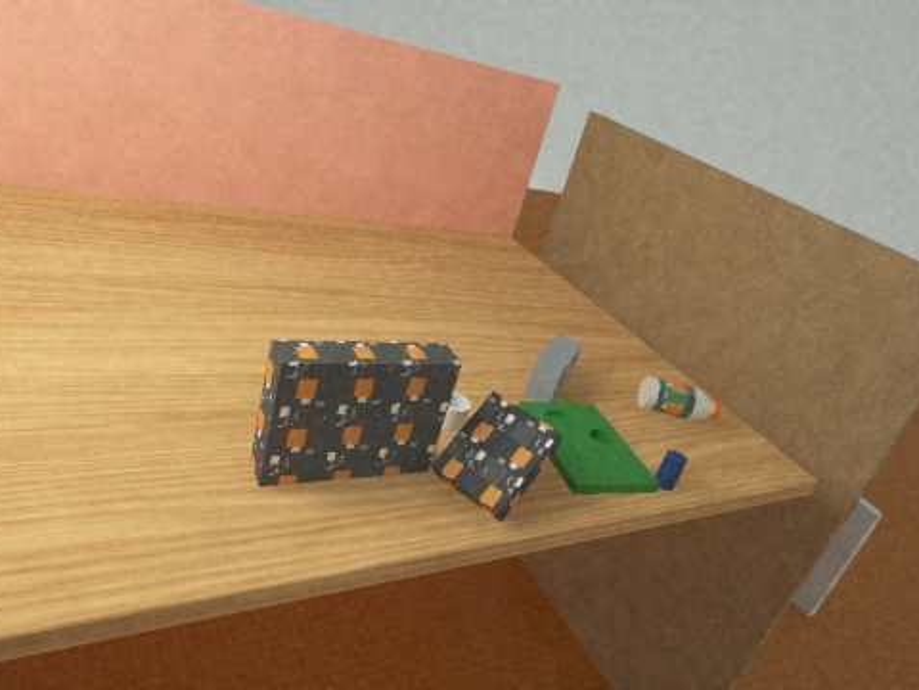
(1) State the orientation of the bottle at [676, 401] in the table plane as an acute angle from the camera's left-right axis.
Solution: 2°
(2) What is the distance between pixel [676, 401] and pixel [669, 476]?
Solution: 22.6 centimeters
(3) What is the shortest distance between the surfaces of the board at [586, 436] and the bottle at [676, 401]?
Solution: 10.9 centimeters
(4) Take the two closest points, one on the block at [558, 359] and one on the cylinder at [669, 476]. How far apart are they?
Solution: 20.1 centimeters
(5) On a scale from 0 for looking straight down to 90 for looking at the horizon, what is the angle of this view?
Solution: 64°
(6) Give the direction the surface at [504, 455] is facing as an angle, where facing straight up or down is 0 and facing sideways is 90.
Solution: 39°
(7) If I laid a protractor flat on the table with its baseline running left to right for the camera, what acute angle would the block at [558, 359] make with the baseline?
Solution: 66°
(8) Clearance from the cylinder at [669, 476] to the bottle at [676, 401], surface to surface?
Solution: 18.5 centimeters
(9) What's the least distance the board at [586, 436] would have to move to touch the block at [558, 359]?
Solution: 1.1 centimeters
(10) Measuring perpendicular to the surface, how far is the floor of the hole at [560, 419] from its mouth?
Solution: 0.8 centimeters
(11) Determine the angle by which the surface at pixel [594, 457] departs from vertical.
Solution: 90°
